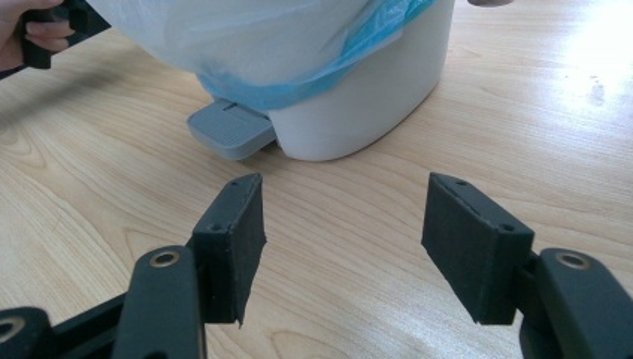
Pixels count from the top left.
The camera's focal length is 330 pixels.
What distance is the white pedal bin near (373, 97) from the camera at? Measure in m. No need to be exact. 0.20
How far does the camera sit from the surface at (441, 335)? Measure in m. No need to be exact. 0.14
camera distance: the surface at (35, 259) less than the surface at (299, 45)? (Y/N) N.
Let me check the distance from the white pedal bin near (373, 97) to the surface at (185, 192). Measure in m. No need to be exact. 0.14
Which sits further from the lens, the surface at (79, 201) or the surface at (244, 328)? surface at (79, 201)
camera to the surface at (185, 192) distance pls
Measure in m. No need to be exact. 0.23
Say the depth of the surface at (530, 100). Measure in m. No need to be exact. 0.23
